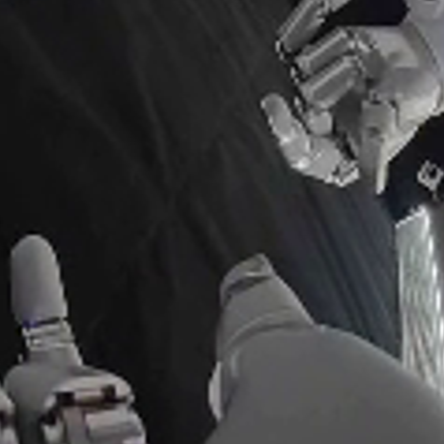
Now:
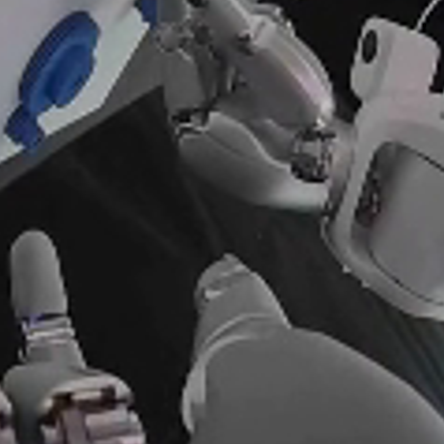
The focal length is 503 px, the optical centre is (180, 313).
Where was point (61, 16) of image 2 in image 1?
out of view
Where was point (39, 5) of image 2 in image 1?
out of view
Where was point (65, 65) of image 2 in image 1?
out of view
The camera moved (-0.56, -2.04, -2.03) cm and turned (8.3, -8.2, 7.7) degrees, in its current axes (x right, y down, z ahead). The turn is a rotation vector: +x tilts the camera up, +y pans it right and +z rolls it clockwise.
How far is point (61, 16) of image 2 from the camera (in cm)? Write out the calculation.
In image 1: out of view, so can't triangulate
Estimated depth ≈ 26.4 cm
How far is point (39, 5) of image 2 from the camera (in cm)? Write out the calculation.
In image 1: out of view, so can't triangulate
Estimated depth ≈ 23.2 cm
